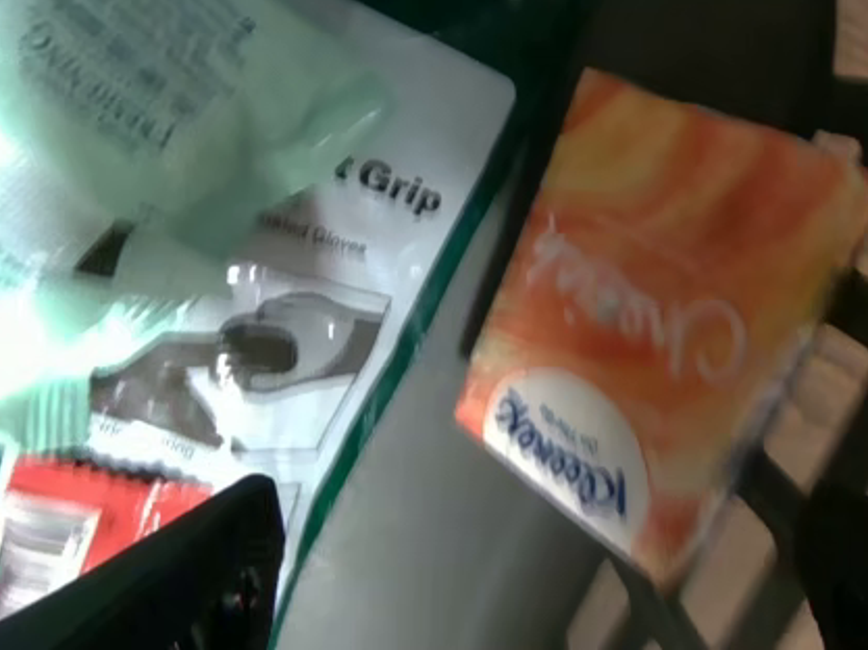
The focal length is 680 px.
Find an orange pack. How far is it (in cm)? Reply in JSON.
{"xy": [700, 219], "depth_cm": 10.4}
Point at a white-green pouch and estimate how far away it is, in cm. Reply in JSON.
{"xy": [111, 88], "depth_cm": 8.9}
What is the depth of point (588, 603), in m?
0.16
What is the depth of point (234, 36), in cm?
9.3
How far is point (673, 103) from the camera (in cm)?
10.9
